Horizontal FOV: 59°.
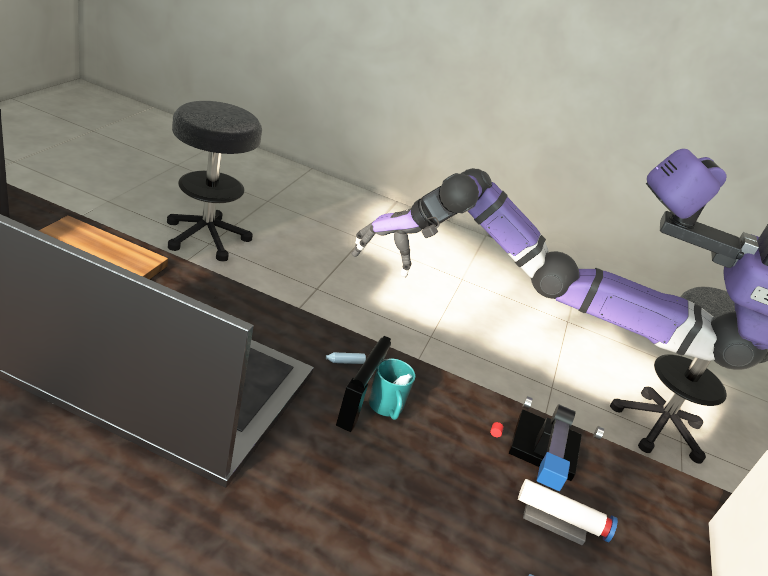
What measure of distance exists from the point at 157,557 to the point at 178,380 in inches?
10.96

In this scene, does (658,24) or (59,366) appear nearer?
(59,366)

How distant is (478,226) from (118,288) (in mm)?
3284

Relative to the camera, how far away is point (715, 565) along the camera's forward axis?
129.9 cm

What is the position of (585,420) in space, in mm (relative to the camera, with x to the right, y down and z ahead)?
(881, 579, 2965)

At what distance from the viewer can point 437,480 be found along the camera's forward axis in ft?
4.387

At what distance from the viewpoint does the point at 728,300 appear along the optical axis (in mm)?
2775

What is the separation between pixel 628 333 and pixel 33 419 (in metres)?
3.094

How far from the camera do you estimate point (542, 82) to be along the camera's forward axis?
3.648 m

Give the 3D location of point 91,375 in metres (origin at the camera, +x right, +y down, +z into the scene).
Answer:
(-0.514, 0.154, 1.191)

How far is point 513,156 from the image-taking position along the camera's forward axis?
12.765 feet

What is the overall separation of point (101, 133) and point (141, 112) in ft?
1.468

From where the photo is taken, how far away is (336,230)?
12.484 ft

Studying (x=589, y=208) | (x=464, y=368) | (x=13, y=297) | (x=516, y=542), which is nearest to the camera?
(x=13, y=297)

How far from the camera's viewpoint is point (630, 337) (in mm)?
3608

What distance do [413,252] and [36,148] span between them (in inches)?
85.63

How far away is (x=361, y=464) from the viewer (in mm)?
1325

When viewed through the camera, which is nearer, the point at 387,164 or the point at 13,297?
the point at 13,297

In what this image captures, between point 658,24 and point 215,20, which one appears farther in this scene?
point 215,20

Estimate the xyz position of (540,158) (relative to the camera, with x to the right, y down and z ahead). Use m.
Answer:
(0.887, -0.734, 3.843)

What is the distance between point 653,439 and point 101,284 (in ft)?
8.210

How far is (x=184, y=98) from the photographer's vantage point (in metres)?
4.470

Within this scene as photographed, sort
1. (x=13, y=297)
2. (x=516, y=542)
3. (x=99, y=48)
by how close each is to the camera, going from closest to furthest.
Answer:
(x=13, y=297) → (x=516, y=542) → (x=99, y=48)
